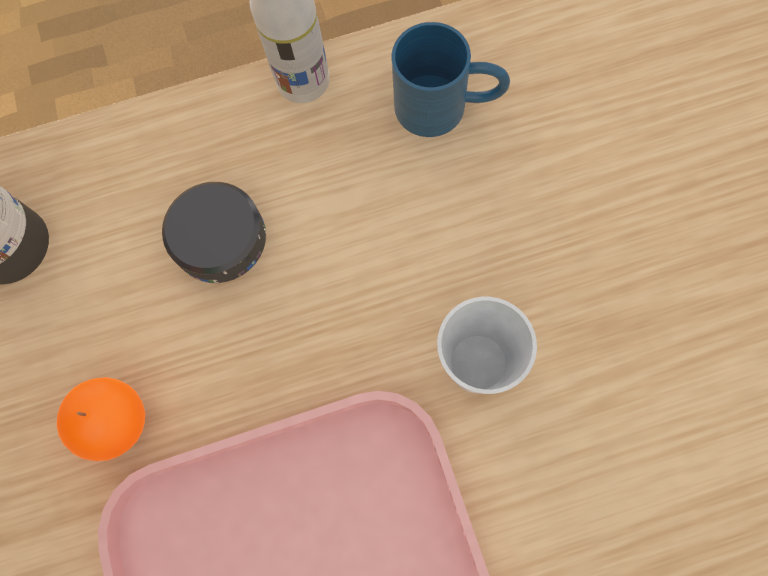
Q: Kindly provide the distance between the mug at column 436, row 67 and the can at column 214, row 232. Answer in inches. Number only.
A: 10.1
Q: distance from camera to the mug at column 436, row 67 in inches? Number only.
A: 25.9
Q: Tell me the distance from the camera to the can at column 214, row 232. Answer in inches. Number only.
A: 23.7
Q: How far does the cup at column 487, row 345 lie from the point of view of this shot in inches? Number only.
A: 23.4
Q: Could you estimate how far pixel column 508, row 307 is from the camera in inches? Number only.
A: 20.8
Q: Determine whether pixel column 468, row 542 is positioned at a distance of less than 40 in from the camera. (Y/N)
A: Y
